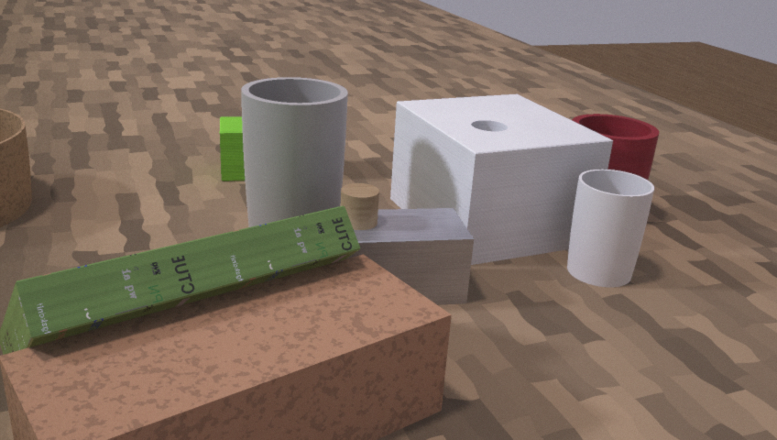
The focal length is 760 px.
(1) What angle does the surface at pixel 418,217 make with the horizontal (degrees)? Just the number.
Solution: 0
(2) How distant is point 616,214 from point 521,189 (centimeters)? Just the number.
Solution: 4.8
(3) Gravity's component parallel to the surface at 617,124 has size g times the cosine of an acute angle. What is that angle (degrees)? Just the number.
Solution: 0
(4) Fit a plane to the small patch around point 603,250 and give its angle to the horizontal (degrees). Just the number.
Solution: 87
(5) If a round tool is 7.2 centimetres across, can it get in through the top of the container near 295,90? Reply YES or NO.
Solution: NO.
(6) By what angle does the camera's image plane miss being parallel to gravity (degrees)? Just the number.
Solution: 24
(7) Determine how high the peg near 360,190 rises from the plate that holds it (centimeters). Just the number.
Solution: 1.5
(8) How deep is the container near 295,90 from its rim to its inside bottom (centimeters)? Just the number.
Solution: 7.5
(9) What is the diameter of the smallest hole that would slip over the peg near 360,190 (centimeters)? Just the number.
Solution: 1.7
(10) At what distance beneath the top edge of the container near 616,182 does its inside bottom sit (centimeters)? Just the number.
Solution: 4.4
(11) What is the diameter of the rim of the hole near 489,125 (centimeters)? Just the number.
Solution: 1.9
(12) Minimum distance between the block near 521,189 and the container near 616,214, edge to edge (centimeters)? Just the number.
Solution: 0.9
